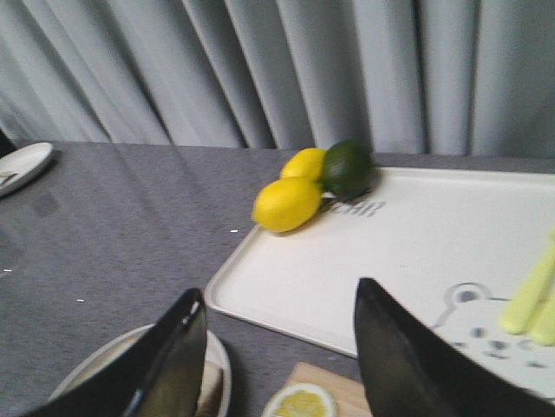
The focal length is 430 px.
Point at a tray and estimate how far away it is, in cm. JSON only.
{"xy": [449, 239], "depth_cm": 45.6}
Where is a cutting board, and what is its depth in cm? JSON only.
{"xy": [348, 391], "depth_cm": 34.7}
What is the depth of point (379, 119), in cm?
60.7
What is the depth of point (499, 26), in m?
0.450
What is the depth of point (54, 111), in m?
1.070
